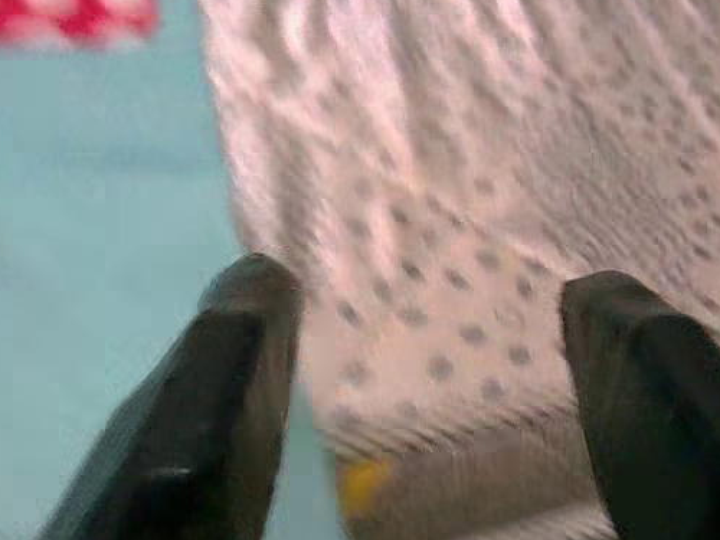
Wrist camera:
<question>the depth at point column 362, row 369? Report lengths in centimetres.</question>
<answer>19.1 cm</answer>
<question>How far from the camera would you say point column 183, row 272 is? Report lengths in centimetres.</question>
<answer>19.2 cm</answer>
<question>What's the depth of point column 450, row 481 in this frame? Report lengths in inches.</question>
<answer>7.5 in</answer>
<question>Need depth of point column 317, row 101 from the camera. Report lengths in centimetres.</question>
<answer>24.7 cm</answer>
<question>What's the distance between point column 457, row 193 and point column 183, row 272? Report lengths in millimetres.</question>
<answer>109 mm</answer>
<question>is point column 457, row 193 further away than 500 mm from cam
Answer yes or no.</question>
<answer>no</answer>
